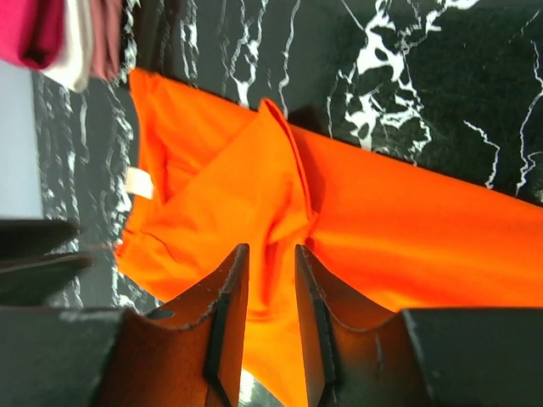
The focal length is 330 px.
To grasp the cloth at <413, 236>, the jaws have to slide right.
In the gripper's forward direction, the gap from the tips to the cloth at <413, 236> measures 2.5 centimeters.
